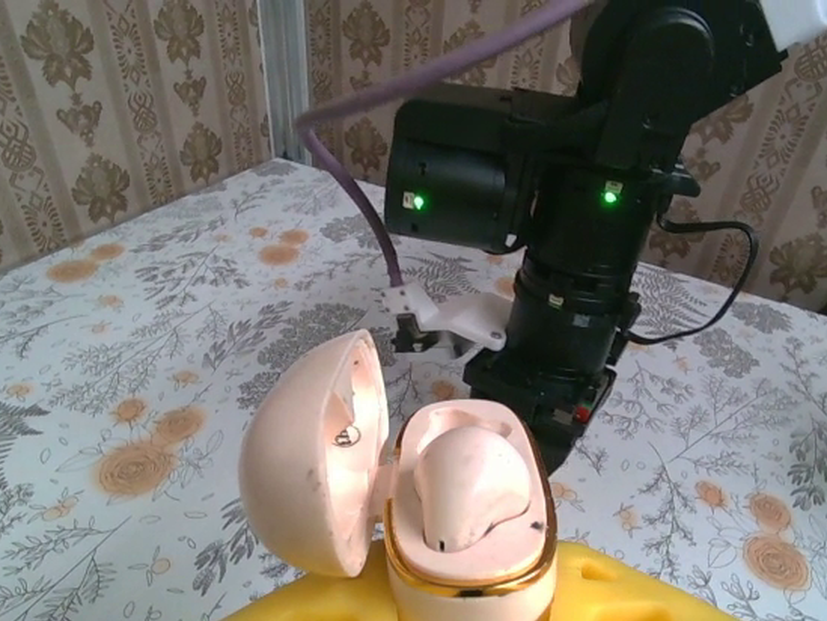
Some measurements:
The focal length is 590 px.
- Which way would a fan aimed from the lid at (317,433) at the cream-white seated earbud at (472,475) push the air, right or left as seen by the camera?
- Right
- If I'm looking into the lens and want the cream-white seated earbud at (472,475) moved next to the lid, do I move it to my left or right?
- Right
